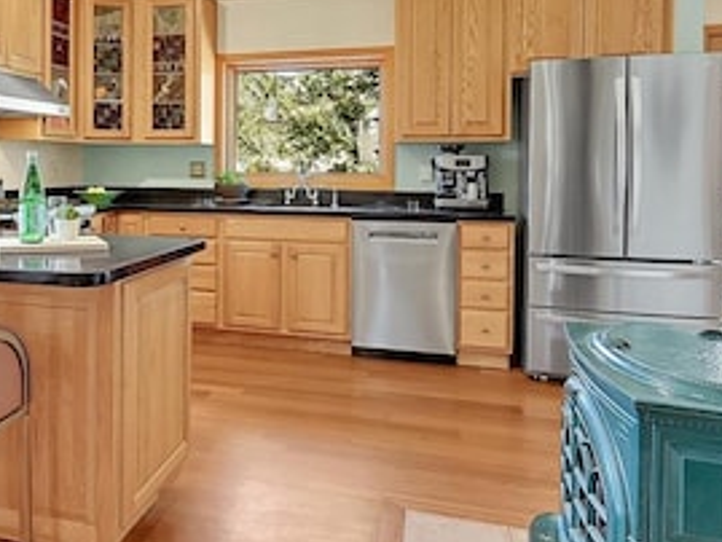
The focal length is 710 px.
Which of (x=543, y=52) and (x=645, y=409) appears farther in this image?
(x=543, y=52)

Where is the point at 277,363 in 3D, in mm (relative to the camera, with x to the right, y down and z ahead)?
(-528, 537, 4289)

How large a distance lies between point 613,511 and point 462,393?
2.41m

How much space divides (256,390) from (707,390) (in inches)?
100

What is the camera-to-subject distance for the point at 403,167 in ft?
17.0

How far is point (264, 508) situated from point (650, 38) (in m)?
3.53

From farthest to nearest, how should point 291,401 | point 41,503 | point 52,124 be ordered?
1. point 52,124
2. point 291,401
3. point 41,503

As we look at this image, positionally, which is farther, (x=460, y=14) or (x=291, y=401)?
(x=460, y=14)

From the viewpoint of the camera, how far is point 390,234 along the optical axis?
4.55m

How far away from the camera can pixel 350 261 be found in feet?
15.1

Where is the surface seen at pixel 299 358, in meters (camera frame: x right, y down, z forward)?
(-0.42, 0.52, 4.47)

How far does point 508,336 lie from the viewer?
14.8 ft

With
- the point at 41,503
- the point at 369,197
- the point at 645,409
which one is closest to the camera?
the point at 645,409

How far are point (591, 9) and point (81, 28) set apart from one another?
3.27 m

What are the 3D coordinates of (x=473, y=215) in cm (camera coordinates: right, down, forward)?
(61, -35, 450)

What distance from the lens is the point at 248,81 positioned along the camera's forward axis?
5.33 metres

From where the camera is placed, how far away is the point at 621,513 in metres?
1.58

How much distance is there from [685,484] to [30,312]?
5.12 feet

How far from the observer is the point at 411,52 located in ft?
15.4

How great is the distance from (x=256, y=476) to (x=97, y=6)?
363 centimetres

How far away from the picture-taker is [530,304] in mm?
4359

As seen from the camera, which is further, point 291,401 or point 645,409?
point 291,401

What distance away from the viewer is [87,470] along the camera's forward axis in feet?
6.39
